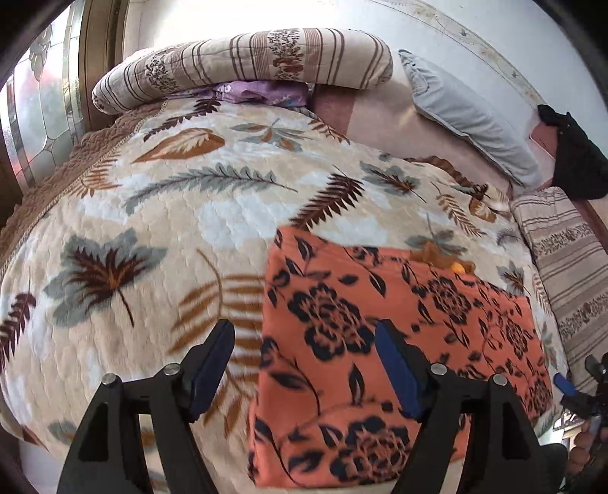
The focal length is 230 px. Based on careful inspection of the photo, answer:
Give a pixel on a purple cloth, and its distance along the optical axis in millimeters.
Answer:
(262, 93), 406 millimeters

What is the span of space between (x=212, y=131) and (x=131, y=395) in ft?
1.480

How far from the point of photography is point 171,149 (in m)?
0.325

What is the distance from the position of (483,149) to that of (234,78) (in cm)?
68.3

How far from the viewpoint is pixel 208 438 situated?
0.125m

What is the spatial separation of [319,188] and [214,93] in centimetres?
38.2

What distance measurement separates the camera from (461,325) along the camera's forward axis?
0.230m

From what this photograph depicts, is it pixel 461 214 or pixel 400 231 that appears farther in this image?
pixel 461 214

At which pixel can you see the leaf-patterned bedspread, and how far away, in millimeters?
(159, 227), 230 millimeters

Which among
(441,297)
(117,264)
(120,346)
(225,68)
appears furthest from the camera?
(225,68)

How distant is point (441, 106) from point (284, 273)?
0.556 m

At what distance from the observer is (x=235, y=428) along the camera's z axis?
138 mm

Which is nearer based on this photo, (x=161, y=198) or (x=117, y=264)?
(x=117, y=264)

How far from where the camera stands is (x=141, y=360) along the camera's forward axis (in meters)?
0.145

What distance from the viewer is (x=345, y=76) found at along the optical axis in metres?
0.375

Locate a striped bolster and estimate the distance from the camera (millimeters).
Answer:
(243, 64), 332 millimeters

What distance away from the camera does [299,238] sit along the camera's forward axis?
226mm

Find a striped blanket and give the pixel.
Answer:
(566, 262)

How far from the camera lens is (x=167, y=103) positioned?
15.89 inches

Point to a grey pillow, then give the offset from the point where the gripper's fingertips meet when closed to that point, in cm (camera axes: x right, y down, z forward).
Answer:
(471, 117), offset (43.3, -40.1, 26.4)

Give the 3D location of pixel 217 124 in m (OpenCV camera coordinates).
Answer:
(-0.181, -0.288, 0.407)

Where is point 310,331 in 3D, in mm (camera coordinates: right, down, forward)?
(6, 57, 182)
